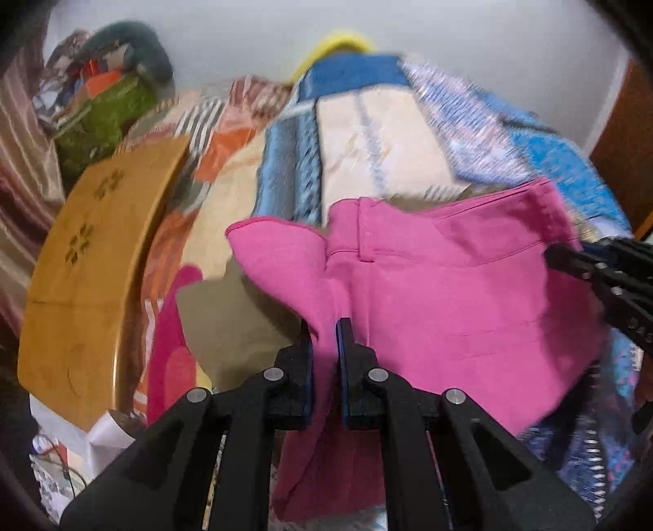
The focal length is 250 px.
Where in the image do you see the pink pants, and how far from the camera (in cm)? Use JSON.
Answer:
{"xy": [449, 294], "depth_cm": 12.2}

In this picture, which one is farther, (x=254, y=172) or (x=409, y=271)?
(x=254, y=172)

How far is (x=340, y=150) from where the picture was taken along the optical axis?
10.90 inches

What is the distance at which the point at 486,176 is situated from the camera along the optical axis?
0.277 metres

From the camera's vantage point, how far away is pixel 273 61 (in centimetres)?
89.1

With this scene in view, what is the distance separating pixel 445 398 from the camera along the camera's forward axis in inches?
2.45

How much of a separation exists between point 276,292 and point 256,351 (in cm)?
5.9

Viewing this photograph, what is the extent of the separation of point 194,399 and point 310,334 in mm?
53

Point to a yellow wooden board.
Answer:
(86, 286)

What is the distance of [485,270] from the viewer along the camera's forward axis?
13.4 cm

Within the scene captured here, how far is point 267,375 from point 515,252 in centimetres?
16.9

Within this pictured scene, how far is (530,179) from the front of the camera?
0.908 feet

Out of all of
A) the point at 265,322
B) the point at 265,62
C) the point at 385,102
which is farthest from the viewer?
the point at 265,62

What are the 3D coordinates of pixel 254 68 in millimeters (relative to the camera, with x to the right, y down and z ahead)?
(-357, -952, 913)

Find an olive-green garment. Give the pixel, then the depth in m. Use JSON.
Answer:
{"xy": [237, 323], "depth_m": 0.151}

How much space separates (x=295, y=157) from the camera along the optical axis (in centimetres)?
28.8

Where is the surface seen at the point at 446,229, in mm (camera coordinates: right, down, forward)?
(73, -21, 142)

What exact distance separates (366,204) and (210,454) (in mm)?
141

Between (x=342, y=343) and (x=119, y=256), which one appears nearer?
(x=342, y=343)

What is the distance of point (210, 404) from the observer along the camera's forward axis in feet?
0.202
